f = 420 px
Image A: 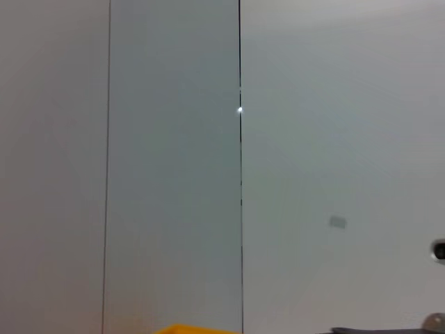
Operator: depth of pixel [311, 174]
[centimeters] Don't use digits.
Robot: eighty-three centimetres
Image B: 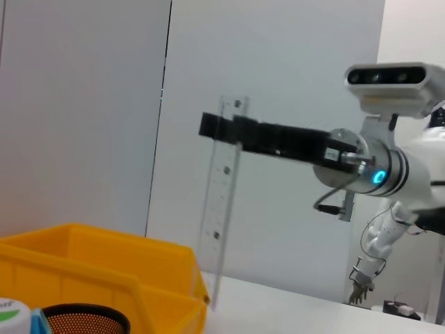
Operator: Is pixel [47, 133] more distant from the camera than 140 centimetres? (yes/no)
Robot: no
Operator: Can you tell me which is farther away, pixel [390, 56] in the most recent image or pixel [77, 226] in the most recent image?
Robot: pixel [390, 56] in the most recent image
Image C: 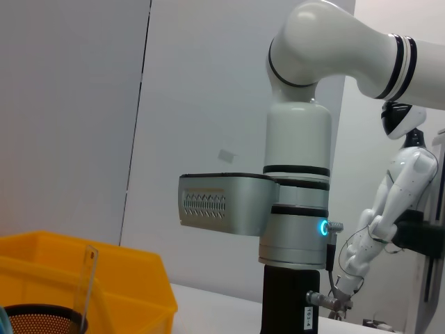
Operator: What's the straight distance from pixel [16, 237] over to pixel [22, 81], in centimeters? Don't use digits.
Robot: twenty centimetres
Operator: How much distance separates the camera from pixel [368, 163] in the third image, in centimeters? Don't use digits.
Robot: two hundred forty centimetres
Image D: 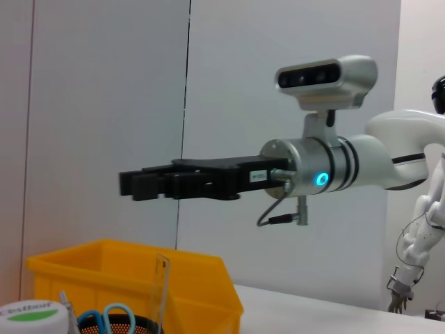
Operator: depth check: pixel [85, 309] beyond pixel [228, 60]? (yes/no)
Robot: no
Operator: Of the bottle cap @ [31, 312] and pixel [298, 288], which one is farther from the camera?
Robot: pixel [298, 288]
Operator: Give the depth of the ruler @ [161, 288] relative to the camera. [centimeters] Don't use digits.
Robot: thirty-five centimetres
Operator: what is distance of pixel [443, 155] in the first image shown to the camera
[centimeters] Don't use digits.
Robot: seventy-four centimetres
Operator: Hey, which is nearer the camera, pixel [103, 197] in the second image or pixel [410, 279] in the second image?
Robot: pixel [103, 197] in the second image
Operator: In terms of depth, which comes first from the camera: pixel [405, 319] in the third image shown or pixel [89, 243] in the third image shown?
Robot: pixel [89, 243] in the third image shown
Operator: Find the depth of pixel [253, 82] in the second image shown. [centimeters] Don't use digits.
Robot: eighty centimetres
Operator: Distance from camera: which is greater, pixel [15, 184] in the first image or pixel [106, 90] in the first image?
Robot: pixel [106, 90] in the first image
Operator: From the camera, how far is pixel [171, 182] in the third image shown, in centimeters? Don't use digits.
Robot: eighty-five centimetres
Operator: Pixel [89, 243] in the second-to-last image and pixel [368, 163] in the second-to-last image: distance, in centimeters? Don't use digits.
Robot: two hundred ten centimetres
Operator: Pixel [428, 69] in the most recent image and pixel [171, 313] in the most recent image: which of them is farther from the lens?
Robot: pixel [428, 69] in the most recent image
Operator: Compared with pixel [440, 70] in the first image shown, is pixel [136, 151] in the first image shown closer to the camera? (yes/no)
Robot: yes
